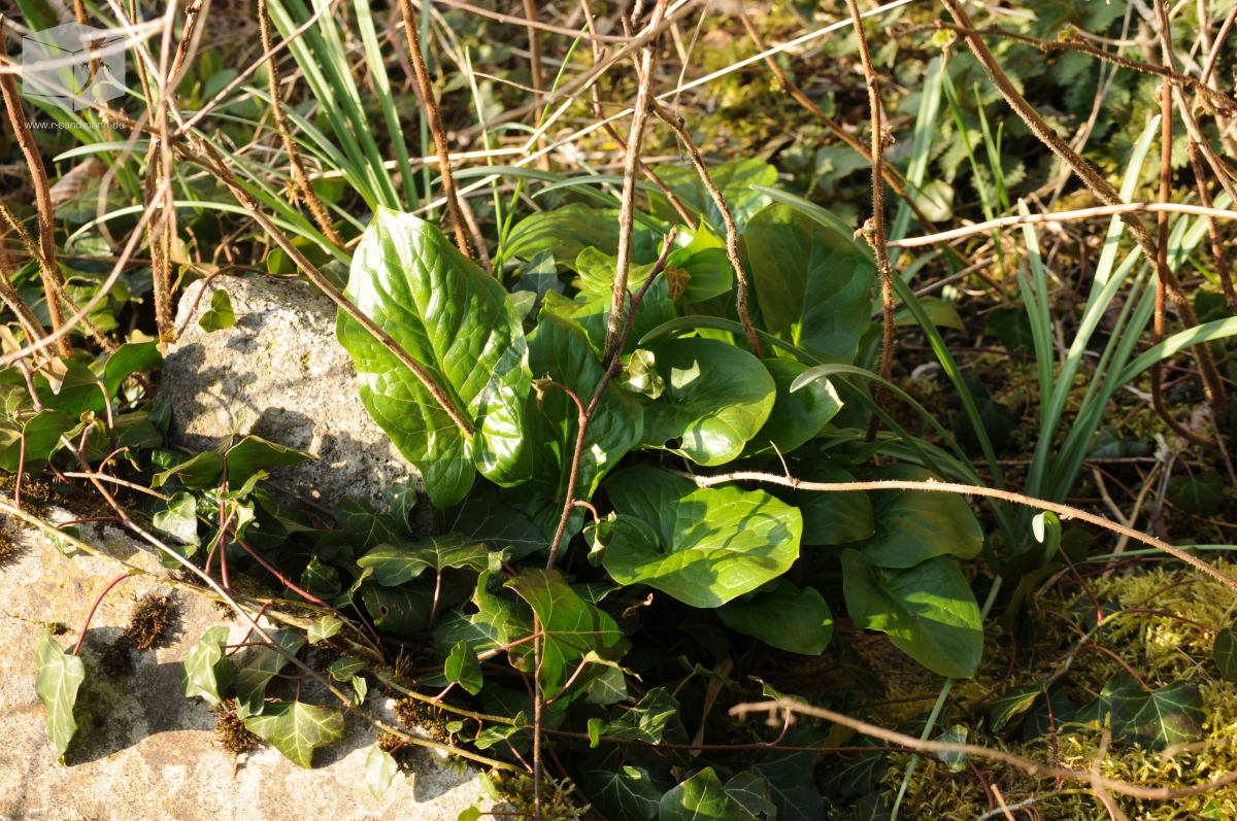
What is the direct line distance between the grey rock located at (278,388) and the green broad leaf located at (445,350)?
a) 4.5 inches b) 9.2 inches c) 2.2 inches
a)
What's the 3D distance pixel (187,413) to pixel (255,305)?
a) 5.4 inches b) 3.9 inches c) 2.7 inches d) 7.7 inches
c)
For the log: distance between pixel (377,481) and pixel (539,509)?
a) 6.0 inches b) 3.5 inches c) 2.0 inches
b)
If I'm looking through this camera, how far away is the green broad leaf located at (445,350)?
a) 12.8 inches b) 4.8 inches c) 7.8 inches d) 20.9 inches
d)
